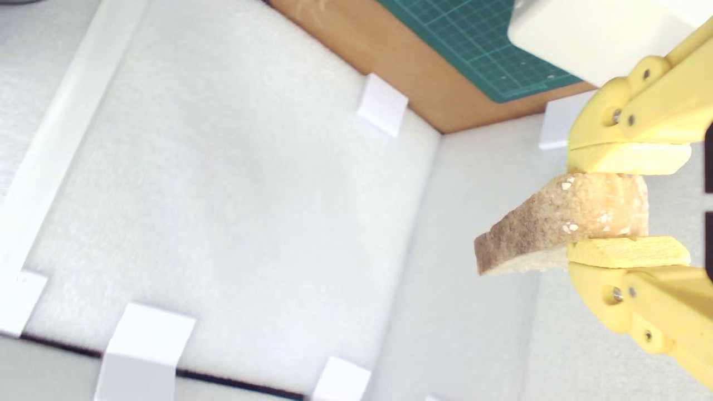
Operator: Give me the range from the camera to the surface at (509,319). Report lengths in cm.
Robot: 45.8
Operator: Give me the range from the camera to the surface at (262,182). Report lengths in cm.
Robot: 50.3
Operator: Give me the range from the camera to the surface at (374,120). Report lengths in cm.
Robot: 59.6
